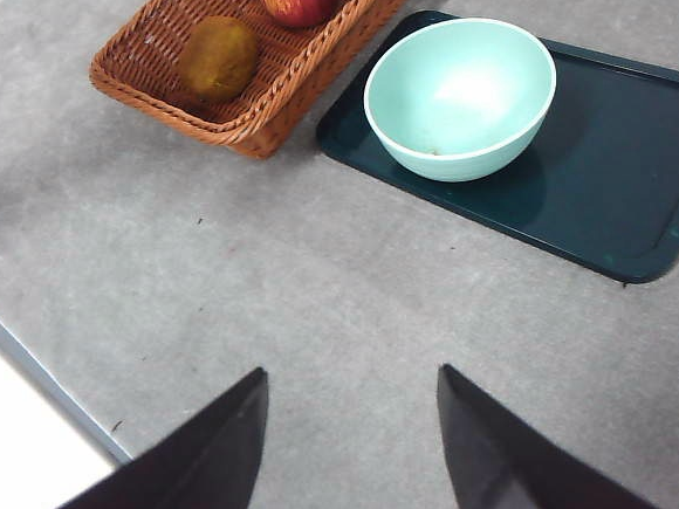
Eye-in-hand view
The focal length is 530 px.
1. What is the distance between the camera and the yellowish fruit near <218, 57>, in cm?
approx. 42 centimetres
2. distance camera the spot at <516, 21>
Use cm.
approx. 43 centimetres
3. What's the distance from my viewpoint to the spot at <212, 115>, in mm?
approx. 462 millimetres
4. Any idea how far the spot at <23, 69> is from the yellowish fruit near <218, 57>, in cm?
approx. 30 centimetres
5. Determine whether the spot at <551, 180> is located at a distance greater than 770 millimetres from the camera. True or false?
false
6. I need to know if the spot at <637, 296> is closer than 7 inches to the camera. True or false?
false
